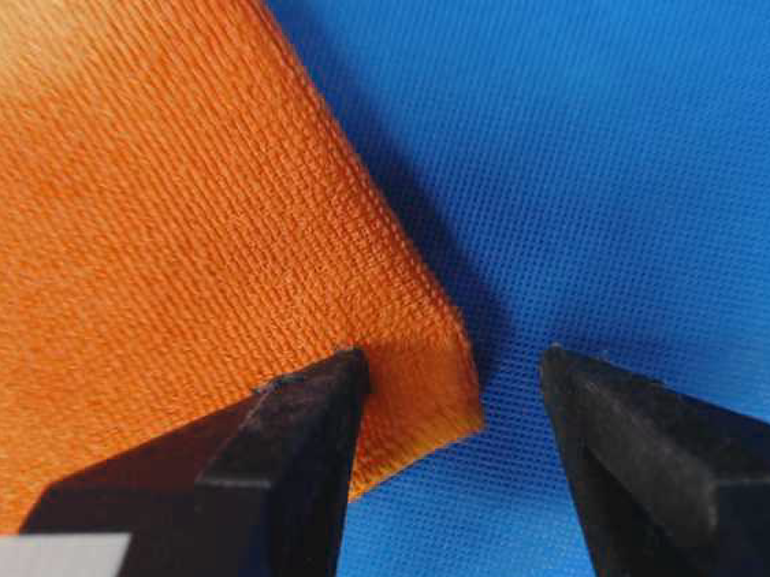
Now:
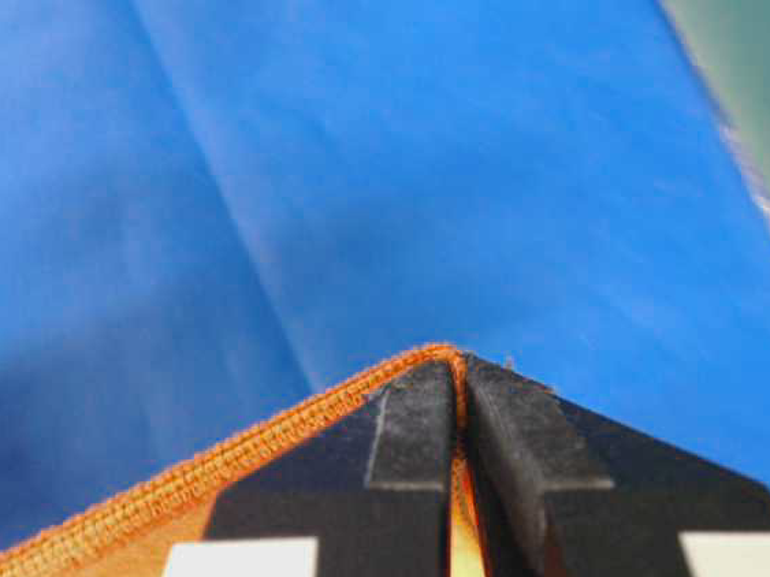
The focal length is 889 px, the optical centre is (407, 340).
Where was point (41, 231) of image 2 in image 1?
out of view
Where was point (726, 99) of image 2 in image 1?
out of view
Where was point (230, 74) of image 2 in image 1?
out of view
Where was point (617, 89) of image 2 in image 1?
out of view
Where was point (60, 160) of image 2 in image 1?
out of view
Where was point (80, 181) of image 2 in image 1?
out of view
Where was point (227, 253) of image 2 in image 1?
out of view
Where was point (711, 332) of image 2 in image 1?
out of view
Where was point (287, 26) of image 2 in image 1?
out of view
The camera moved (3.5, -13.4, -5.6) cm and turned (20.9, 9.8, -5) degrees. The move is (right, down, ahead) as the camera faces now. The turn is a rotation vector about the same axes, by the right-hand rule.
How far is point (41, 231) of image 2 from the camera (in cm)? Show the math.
Same point in image 1: out of view, so can't triangulate
Estimated depth: about 27.0 cm
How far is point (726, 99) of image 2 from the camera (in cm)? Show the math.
Same point in image 1: out of view, so can't triangulate
Estimated depth: about 31.7 cm
